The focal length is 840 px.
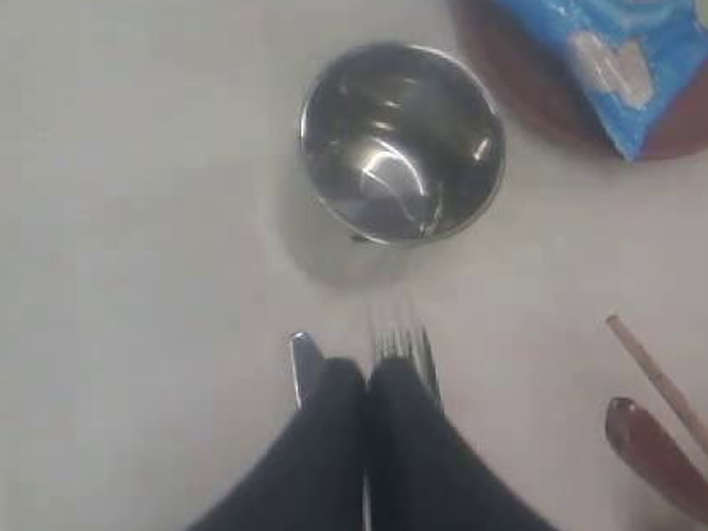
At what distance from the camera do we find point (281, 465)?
0.279 feet

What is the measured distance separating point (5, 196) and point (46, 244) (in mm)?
24

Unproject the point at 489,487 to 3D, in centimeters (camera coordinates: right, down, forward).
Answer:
(1.3, 2.1, 8.0)

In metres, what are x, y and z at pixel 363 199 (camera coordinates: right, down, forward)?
(0.004, -0.026, 0.334)

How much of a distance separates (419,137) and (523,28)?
0.276 feet

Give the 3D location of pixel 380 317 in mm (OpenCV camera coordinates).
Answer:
(10, 20, 329)

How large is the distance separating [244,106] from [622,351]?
0.184 m

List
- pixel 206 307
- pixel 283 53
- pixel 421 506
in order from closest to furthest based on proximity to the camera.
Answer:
pixel 421 506 < pixel 206 307 < pixel 283 53

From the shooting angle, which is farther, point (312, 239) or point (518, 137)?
point (518, 137)

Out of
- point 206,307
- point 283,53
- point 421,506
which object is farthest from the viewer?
point 283,53

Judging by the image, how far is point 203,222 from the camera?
32.6cm

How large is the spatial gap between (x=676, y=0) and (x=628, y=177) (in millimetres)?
77

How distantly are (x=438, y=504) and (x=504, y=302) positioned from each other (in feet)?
0.884

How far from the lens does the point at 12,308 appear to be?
0.307 metres

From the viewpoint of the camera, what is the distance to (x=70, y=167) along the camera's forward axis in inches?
12.68

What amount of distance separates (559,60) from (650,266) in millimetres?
96

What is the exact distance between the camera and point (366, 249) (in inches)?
13.19

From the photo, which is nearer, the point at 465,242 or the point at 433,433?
the point at 433,433

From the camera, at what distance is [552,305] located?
1.127 feet

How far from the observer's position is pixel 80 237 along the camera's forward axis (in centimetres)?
31.7

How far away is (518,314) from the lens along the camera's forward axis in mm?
340

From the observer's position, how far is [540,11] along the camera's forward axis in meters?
0.336

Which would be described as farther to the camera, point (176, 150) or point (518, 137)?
point (518, 137)
